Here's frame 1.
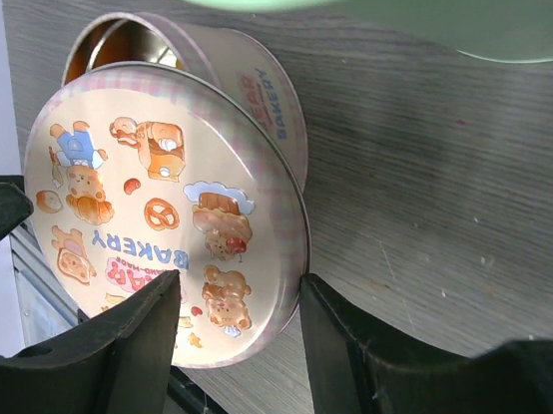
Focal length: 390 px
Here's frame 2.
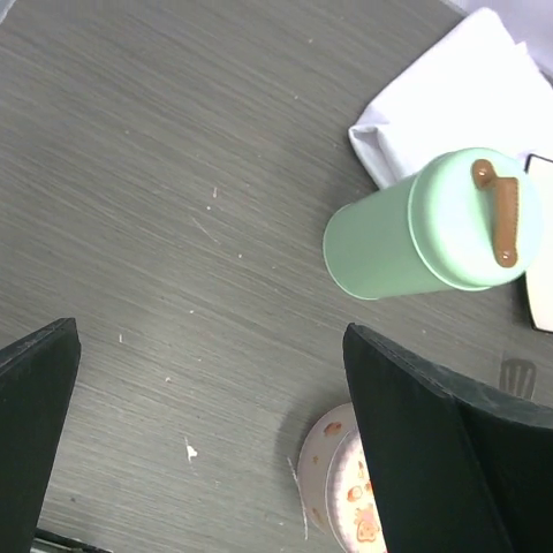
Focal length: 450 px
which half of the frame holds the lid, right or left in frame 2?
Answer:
right
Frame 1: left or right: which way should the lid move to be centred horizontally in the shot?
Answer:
right
